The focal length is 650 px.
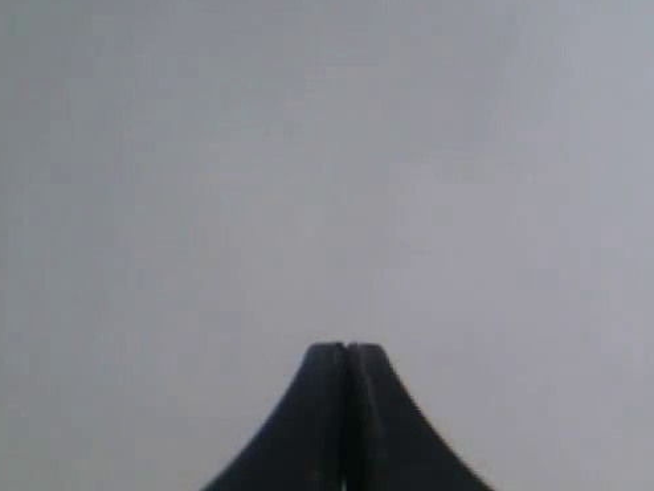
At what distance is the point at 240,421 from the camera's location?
0.620 m

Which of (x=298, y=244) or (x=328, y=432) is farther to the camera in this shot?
(x=298, y=244)

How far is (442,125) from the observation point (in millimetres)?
556

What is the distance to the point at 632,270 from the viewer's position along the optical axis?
22.56 inches

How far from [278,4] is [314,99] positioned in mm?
83

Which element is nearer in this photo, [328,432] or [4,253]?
[328,432]

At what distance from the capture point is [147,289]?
0.597 meters

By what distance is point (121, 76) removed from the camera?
556 millimetres

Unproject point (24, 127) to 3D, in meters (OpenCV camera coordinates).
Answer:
(-0.260, -0.102, 0.569)

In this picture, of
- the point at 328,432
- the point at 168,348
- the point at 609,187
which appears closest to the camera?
the point at 328,432

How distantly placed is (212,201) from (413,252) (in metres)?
0.184

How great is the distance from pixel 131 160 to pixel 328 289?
20.7cm

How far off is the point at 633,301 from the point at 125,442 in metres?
0.484

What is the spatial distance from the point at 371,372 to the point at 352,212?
473mm

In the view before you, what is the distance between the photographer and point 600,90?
54.4cm

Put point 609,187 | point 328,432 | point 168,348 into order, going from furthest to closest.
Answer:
point 168,348
point 609,187
point 328,432

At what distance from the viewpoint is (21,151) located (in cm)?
57.3

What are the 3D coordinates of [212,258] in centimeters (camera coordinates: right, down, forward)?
(-10.3, 1.2, 58.8)

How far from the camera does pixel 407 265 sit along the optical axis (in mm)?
582

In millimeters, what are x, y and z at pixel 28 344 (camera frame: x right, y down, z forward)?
(-273, 90, 614)

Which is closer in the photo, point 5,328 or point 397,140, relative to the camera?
point 397,140

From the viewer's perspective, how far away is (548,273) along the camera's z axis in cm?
57.7

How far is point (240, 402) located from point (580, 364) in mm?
313
